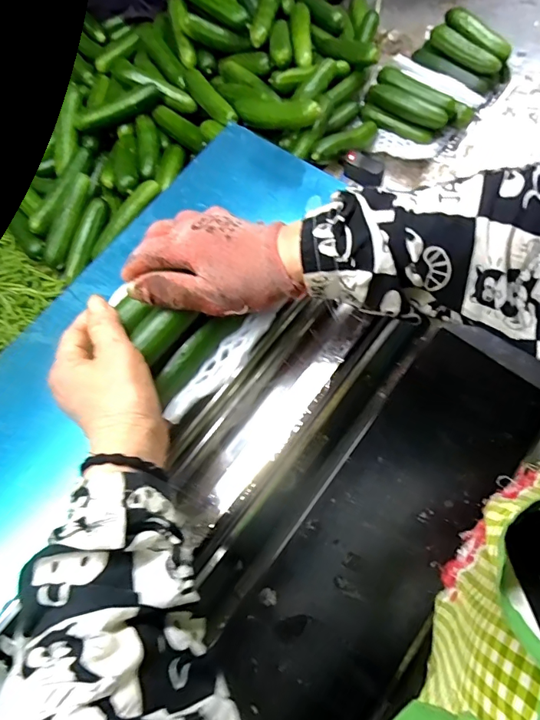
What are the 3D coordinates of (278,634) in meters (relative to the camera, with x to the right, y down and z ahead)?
(0.006, 0.219, 0.348)

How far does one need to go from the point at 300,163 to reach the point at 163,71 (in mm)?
368

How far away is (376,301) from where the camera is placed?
1.004ft

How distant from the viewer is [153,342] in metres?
0.318

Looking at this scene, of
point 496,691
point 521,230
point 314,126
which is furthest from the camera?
point 314,126

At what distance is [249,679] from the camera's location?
0.337 metres

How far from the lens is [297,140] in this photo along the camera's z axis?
0.595 metres

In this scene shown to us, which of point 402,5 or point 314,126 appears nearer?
point 314,126

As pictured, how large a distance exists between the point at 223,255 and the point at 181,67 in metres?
0.512

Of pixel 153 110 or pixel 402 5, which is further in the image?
pixel 402 5

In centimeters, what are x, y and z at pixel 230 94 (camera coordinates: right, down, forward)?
(-5.7, -38.6, 63.2)

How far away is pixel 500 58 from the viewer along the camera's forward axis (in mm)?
617

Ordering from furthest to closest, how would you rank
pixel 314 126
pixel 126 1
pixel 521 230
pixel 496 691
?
pixel 126 1 → pixel 314 126 → pixel 521 230 → pixel 496 691

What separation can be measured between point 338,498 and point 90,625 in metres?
0.222

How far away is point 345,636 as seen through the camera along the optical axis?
1.136 ft

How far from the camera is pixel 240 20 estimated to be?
2.142 ft

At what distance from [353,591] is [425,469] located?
0.390 ft

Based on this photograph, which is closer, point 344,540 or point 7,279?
point 344,540

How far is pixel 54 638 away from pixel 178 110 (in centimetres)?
65.8

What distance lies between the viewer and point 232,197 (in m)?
0.443

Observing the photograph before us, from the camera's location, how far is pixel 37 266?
0.614 m

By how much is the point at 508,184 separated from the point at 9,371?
422 millimetres

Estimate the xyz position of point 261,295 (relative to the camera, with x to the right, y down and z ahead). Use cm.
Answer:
(-0.6, -4.7, 31.8)
